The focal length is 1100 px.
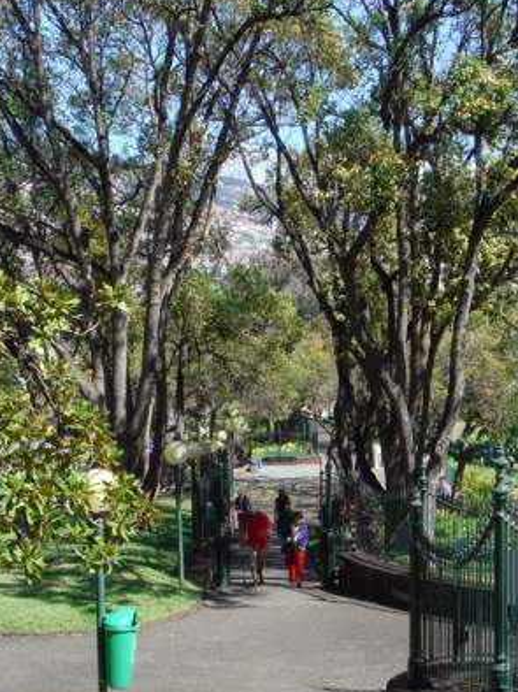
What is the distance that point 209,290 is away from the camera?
32.2 metres

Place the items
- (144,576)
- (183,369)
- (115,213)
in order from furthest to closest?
(183,369) → (115,213) → (144,576)

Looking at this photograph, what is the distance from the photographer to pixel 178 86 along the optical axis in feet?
78.0

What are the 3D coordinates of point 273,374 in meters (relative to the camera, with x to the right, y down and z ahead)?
(0.54, 1.13, 42.96)

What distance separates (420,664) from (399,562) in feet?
29.1

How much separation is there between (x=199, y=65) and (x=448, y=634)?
1441 centimetres

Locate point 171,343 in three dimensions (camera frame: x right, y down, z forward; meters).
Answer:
(-3.01, -0.09, 37.60)

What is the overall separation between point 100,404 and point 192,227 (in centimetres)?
396

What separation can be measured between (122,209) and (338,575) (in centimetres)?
1123

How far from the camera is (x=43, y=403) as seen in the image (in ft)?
30.9

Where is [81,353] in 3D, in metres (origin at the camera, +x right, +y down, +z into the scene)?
(-4.70, 0.21, 29.00)

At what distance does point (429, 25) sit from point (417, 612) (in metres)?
11.7

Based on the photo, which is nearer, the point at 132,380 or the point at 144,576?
the point at 144,576

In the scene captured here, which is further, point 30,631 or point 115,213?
point 115,213

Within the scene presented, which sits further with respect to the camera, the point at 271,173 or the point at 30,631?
the point at 271,173

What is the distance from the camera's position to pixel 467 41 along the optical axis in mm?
19826

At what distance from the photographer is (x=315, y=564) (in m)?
24.2

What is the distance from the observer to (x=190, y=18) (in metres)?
20.5

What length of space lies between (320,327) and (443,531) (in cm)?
4185

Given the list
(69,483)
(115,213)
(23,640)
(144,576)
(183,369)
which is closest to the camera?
(69,483)

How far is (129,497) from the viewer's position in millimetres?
8115

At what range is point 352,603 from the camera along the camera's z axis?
741 inches

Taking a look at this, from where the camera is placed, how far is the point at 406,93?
17837 millimetres
